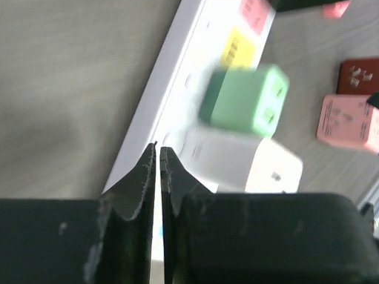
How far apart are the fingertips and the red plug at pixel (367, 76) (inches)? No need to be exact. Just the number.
14
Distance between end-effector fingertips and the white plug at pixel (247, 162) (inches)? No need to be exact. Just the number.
2
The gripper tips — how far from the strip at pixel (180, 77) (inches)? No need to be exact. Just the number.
2
